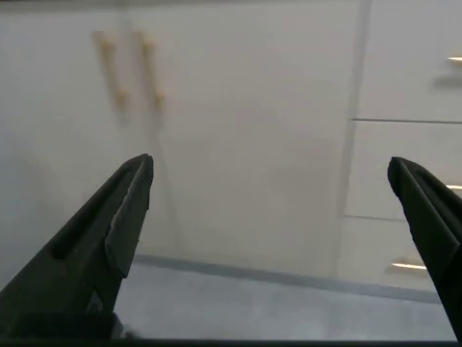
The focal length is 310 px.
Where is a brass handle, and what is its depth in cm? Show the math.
Position in the image: (107, 47)
Endpoints: (100, 31), (124, 107)
Size in pixels = sqrt((124 - 100)**2 + (107 - 31)**2) = 80 px
True size ~ 13.7 cm
Depth = focal length * true size / size in pixels = 310 * 13.7 / 80 = 53.1 cm
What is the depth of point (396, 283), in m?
0.70
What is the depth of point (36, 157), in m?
0.74
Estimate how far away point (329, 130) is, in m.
0.54
